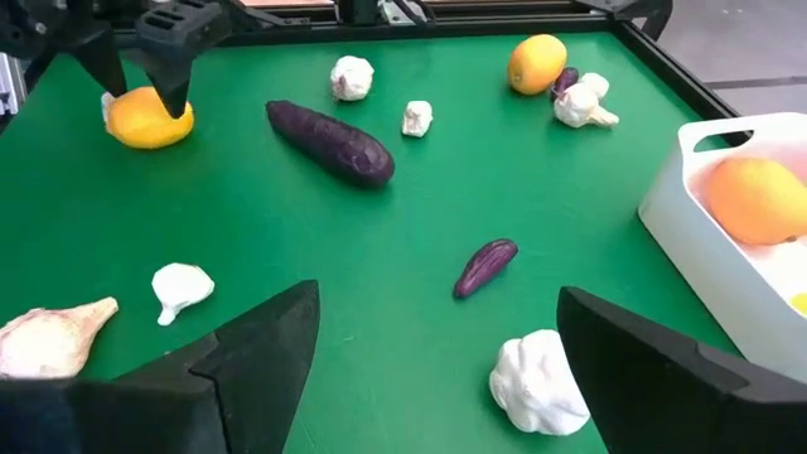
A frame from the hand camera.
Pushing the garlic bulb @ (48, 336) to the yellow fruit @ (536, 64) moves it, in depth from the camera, farther
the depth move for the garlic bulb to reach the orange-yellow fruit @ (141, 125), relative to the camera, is farther
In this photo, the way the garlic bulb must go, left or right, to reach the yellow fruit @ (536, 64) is right.
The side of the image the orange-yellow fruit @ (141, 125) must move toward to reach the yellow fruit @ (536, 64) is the right.
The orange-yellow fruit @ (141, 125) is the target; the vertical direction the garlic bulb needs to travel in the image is up.
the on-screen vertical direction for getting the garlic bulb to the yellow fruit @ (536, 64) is up
